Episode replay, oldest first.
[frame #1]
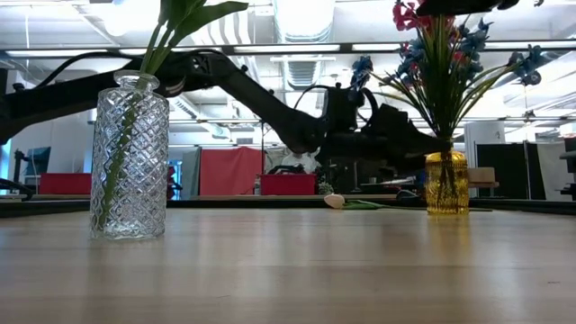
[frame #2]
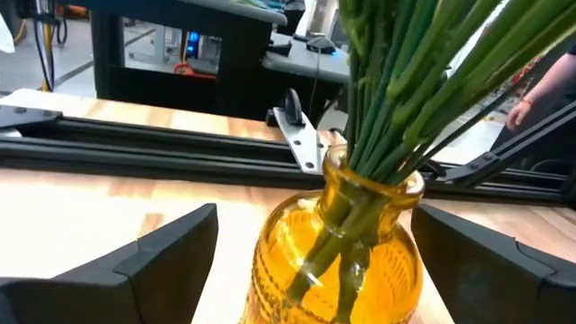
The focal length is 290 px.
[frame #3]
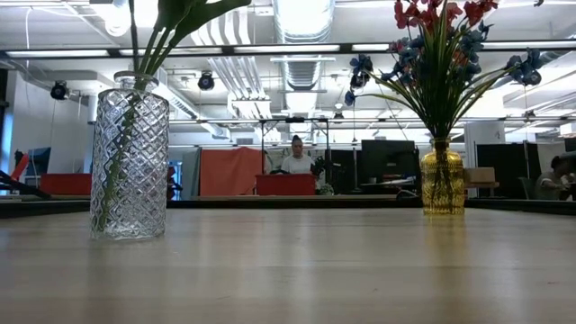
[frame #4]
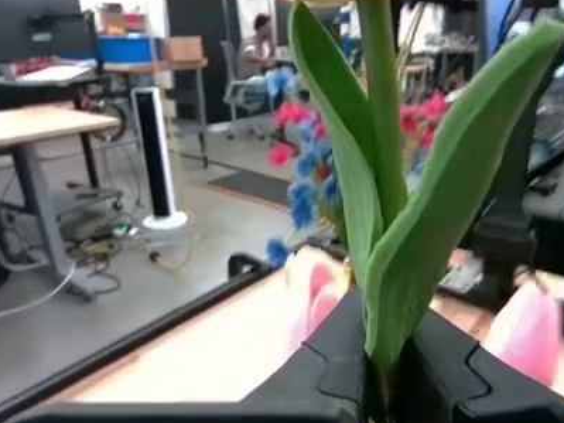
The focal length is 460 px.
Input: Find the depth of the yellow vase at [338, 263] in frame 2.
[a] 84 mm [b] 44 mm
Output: [a]
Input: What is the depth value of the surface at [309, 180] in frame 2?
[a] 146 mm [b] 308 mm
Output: [b]
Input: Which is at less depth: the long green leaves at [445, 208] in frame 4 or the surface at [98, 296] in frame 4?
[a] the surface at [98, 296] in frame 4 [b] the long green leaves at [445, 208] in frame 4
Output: [b]
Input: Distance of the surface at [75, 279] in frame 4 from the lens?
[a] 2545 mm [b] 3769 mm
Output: [a]
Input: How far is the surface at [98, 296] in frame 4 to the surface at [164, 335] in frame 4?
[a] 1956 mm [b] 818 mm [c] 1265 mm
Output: [a]
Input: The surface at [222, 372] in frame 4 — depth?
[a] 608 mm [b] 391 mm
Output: [a]
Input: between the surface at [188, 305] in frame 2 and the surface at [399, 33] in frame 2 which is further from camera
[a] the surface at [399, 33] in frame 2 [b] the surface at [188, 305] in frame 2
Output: [b]
